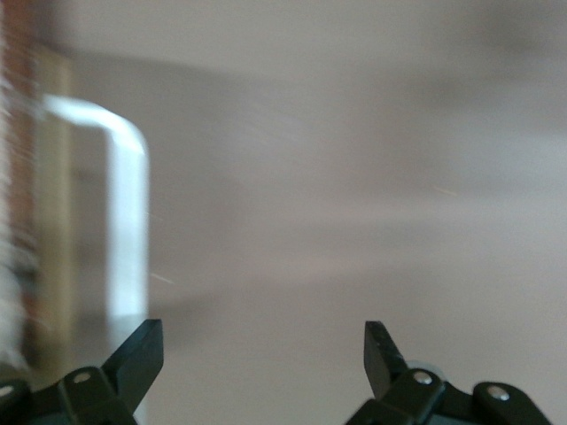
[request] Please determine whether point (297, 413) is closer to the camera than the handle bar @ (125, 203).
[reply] No
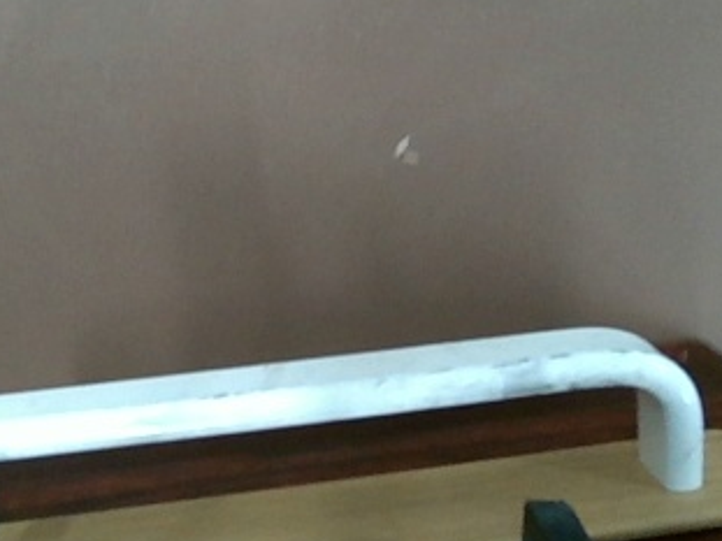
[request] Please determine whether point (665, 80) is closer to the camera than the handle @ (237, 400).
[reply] No
